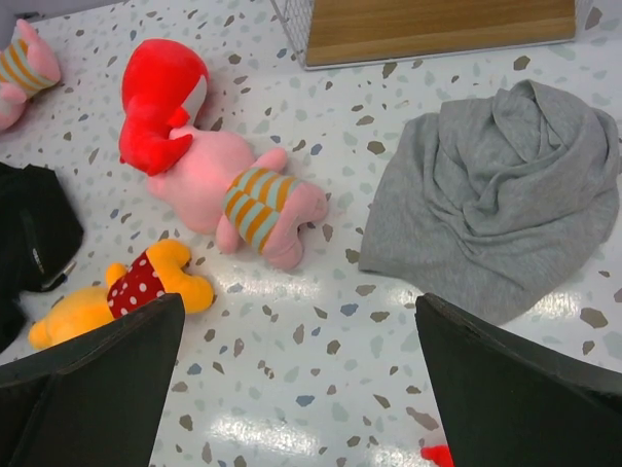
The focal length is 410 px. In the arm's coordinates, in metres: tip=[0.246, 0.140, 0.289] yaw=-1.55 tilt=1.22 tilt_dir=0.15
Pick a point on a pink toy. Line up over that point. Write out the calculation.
Pink toy: pixel (227, 192)
Going straight down, the gripper lands at: (395, 354)
Error right in the picture ~ -0.147 m
Error up in the picture ~ 0.160 m
Picture right, in the arm's axes = (cos(yaw), sin(yaw)) = (cos(-1.55), sin(-1.55)) = (0.021, -1.000)
Picture up, in the arm's axes = (-sin(yaw), cos(yaw)) = (1.000, 0.021)
Move = error right * picture right + error up * picture up = -0.147 * (0.021, -1.000) + 0.160 * (1.000, 0.021) = (0.157, 0.150) m
New position = tip + move = (0.246, 0.140) + (0.157, 0.150) = (0.403, 0.290) m
Length of the move = sqrt(0.157**2 + 0.150**2) = 0.217 m
Lined up before moving (within 0.02 m)? 0.217 >= 0.02, so no
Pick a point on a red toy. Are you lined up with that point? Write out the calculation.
Red toy: pixel (438, 455)
Going straight down, the gripper lands at: (395, 354)
Error right in the picture ~ 0.034 m
Error up in the picture ~ -0.084 m
Picture right, in the arm's axes = (cos(yaw), sin(yaw)) = (cos(-1.55), sin(-1.55)) = (0.021, -1.000)
Picture up, in the arm's axes = (-sin(yaw), cos(yaw)) = (1.000, 0.021)
Move = error right * picture right + error up * picture up = 0.034 * (0.021, -1.000) + (-0.084) * (1.000, 0.021) = (-0.083, -0.036) m
New position = tip + move = (0.246, 0.140) + (-0.083, -0.036) = (0.163, 0.104) m
Length of the move = sqrt((-0.083)**2 + (-0.036)**2) = 0.090 m
Lined up (within 0.02 m)? 0.090 >= 0.02, so no
